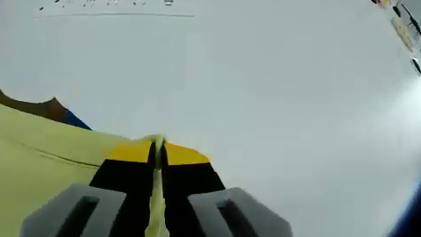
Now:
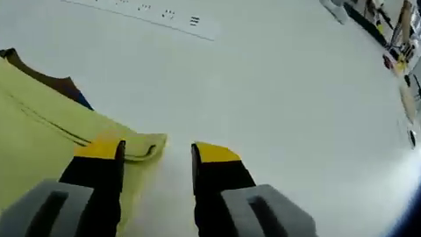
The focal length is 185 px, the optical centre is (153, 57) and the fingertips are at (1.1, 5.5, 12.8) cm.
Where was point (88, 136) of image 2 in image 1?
[88, 158]
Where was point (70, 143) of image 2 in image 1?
[73, 169]
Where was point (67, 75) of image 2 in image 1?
[52, 96]
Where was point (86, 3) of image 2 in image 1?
[56, 14]
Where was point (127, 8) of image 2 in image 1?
[96, 6]
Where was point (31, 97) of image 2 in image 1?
[23, 132]
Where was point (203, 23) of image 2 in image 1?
[178, 0]
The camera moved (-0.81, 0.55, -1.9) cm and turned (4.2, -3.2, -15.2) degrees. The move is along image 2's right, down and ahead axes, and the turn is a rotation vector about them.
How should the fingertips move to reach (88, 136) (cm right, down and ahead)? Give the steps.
In image 1: (88, 158)
Lens distortion: too large to triangulate
Depth by eye ≈ 14.4 cm
Right of the camera ≈ -5.7 cm
Down from the camera ≈ 6.9 cm
From the fingertips = (right, down, depth) - fingertips = (-5.7, 6.9, 14.4) - (1.1, 5.5, 12.8) = (-6.8, 1.4, 1.6) cm
Between the fingers? no
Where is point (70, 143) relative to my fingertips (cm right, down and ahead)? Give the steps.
In image 1: (73, 169)
Lens distortion: too large to triangulate
Depth by eye ≈ 14.0 cm
Right of the camera ≈ -7.3 cm
Down from the camera ≈ 7.6 cm
From the fingertips = (right, down, depth) - fingertips = (-7.3, 7.6, 14.0) - (1.1, 5.5, 12.8) = (-8.4, 2.1, 1.2) cm
Between the fingers? no
